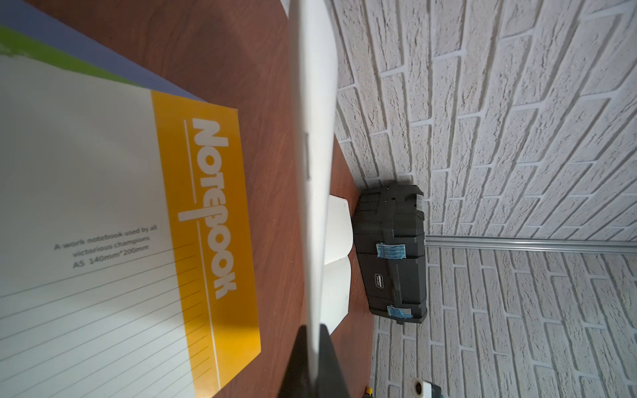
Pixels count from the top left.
Pixel <209, 180> lies at roughly 16.8cm from the camera.
The range from the camera to pixel <232, 231> is 18.6cm.
From the lens, pixel <245, 97> is about 26.3cm away.
Looking through the camera, pixel <395, 142> is about 57.2cm away.
Along the camera's viewing axis, pixel <158, 295> is 13.7cm out.
Pixel <513, 227> has a depth from the camera of 78.4cm.
Pixel <360, 225> appears at a camera distance of 60.0cm.
The vector from pixel <209, 180> to pixel <232, 231> has a length of 4.3cm.
